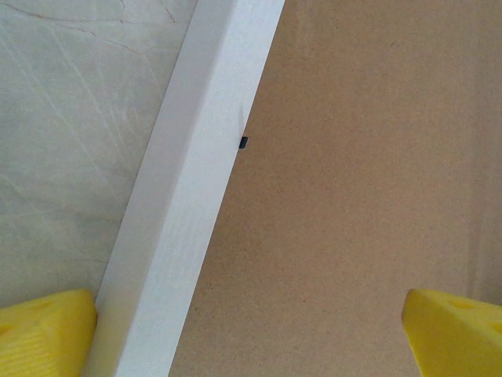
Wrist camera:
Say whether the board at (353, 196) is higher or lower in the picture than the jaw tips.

In the picture, the board at (353, 196) appears higher than the jaw tips.

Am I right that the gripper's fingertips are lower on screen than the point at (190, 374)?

No.

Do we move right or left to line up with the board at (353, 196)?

Right for the board at (353, 196).

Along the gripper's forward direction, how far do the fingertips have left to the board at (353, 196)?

The board at (353, 196) is 10.3 centimeters ahead.

